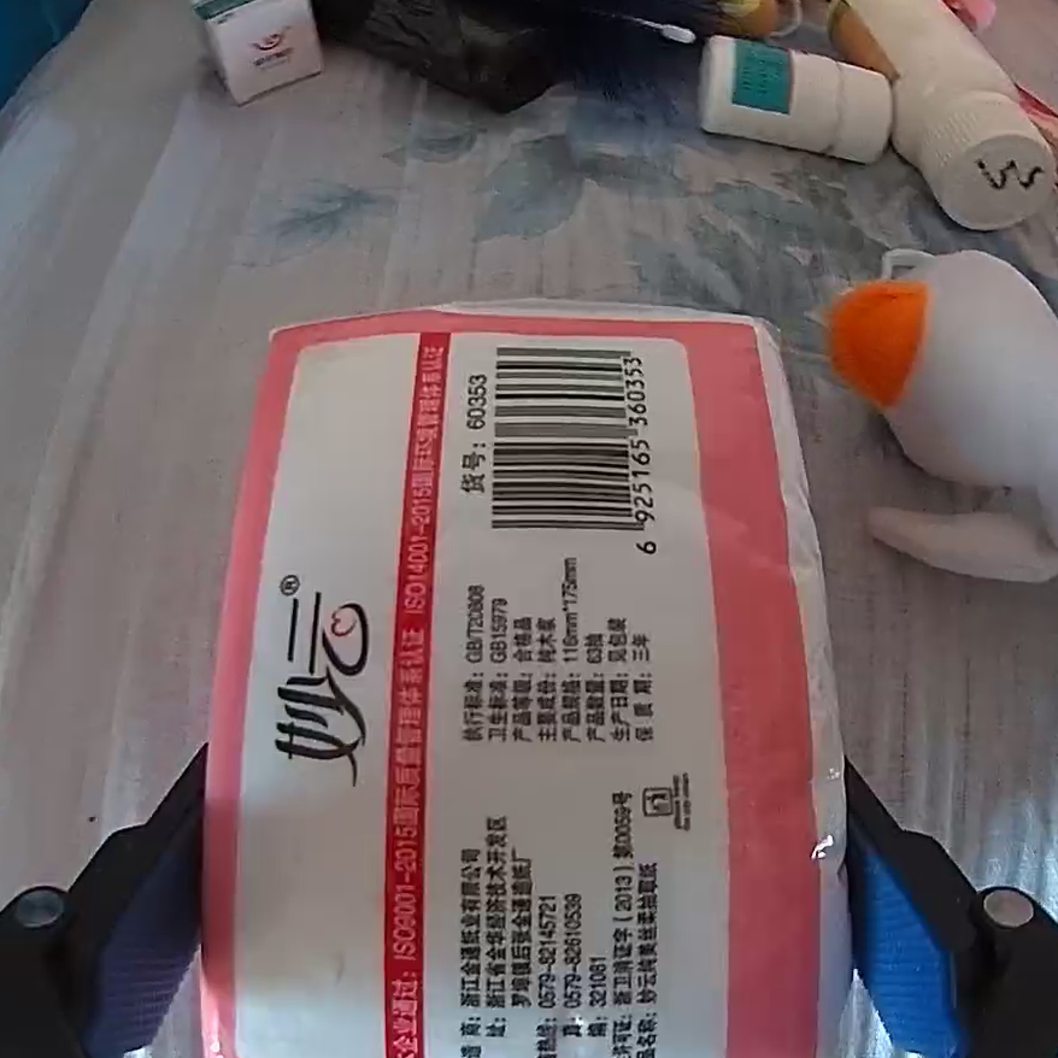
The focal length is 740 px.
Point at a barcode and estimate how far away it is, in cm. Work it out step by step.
Location: (562, 425)
Endpoints: (494, 437), (631, 439)
Apparent span = √((631 - 494)² + (439 - 437)²) = 137 px
Real span ≈ 1.9 cm
Distance = focal length · real span / apparent span = 740 · 1.9 / 137 = 10.3 cm
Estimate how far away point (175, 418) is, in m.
0.158
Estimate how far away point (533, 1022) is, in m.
0.072
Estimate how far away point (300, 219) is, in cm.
18.5
